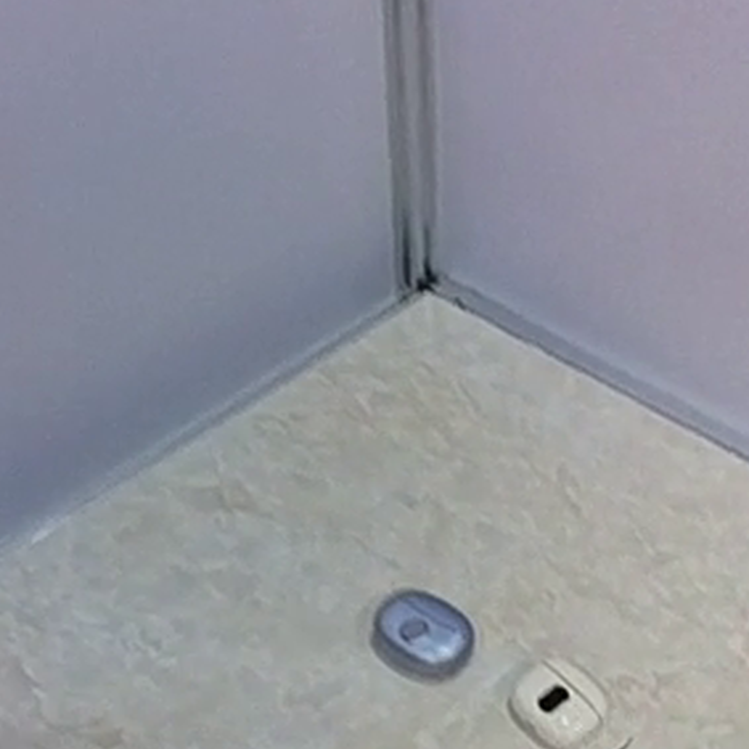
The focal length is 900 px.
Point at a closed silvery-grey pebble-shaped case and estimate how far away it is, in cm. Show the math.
Position in the image: (424, 633)
Edge pixels: (374, 619), (472, 652)
Span in the image = sqrt((472 - 374)^2 + (652 - 619)^2) = 103 px
Actual span ≈ 6.2 cm
Depth = focal length * actual span / span in the image = 900 * 6.2 / 103 = 54.2 cm
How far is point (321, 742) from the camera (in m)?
0.488
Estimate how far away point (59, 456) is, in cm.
67.7
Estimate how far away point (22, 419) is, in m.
0.639
